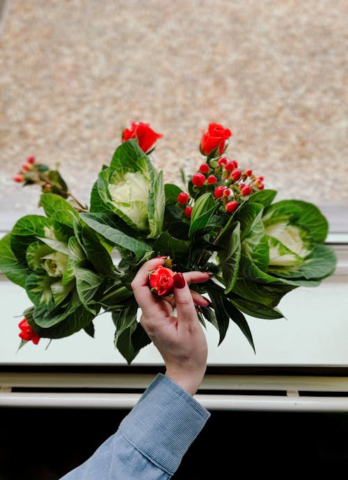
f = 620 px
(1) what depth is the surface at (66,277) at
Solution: 0.744 m
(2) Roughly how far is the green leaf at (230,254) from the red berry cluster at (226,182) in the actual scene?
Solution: 0.101 m
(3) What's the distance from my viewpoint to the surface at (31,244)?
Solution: 0.777 m
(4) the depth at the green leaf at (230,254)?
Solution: 0.730 m
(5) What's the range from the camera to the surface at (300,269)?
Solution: 0.746 m
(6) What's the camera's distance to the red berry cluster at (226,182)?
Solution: 0.778 m
